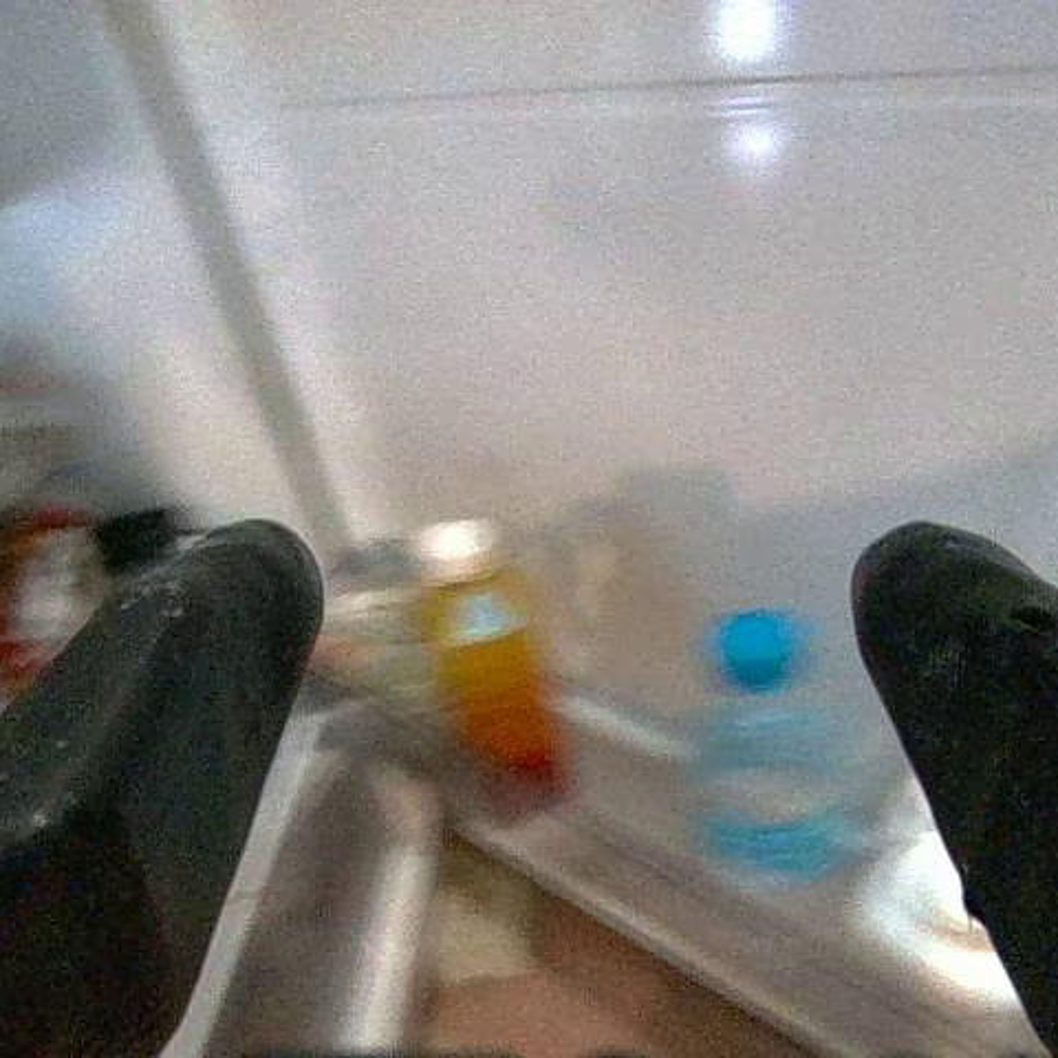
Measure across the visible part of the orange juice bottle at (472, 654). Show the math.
Physical size ≈ 4.9 cm
Edges: (437, 661), (535, 642)
Size in pixels = √((535 - 437)² + (661 - 642)²) = 100 px
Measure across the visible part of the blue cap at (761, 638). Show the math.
Physical size ≈ 2.8 cm
Edges: (761, 609), (761, 688)
Size in pixels = 688 - 609 = 79 px
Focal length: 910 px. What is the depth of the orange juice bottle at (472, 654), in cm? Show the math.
Depth = focal length × physical size / size in pixels = 910 × 4.9 / 100 = 44.6 cm
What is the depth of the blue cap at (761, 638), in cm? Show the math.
Depth = focal length × physical size / size in pixels = 910 × 2.8 / 79 = 32.3 cm
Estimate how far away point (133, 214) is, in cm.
53.6
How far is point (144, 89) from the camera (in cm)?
48.9
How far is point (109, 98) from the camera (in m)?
0.496
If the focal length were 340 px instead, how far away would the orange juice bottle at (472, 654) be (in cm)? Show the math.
Depth = focal length × physical size / size in pixels = 340 × 4.9 / 100 = 16.7 cm
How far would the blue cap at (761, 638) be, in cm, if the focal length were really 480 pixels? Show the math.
Depth = focal length × physical size / size in pixels = 480 × 2.8 / 79 = 17.0 cm
